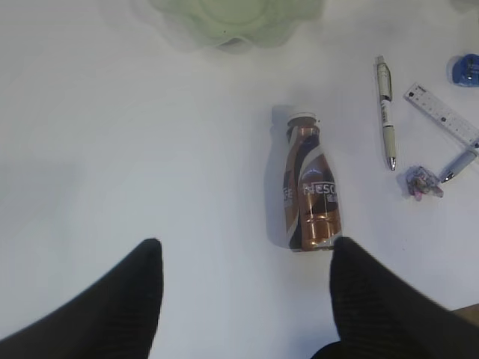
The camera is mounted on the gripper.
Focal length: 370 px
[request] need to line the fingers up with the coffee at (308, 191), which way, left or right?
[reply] Right
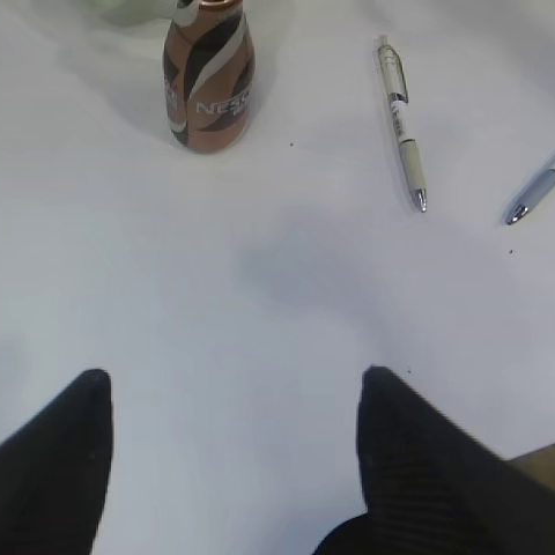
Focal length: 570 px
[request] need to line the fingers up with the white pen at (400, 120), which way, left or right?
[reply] Right
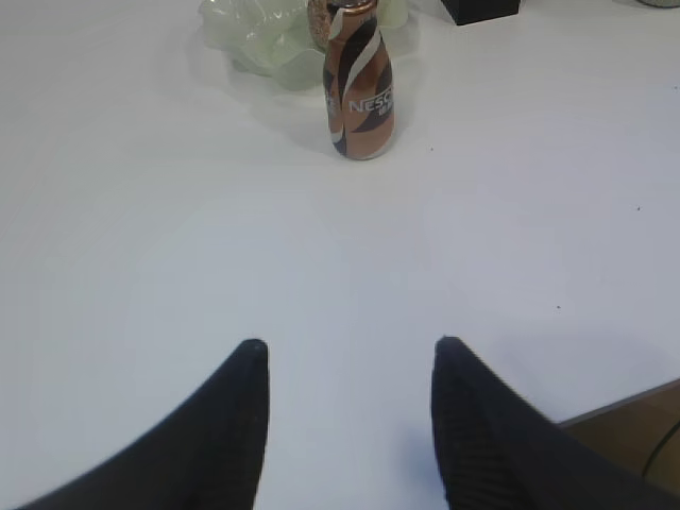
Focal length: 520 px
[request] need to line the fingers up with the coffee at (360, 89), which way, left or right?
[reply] Right
